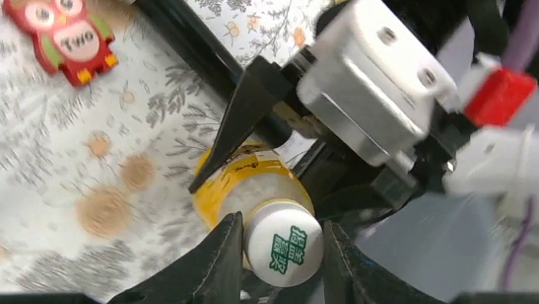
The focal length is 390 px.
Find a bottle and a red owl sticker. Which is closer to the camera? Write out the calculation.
Bottle: at (254, 185), depth ~ 17.9 cm
Red owl sticker: at (73, 38), depth ~ 28.0 cm
Compare the depths: 17.9 < 28.0
Answer: bottle
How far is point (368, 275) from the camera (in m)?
0.091
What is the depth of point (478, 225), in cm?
81.2
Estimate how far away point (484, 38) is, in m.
0.194
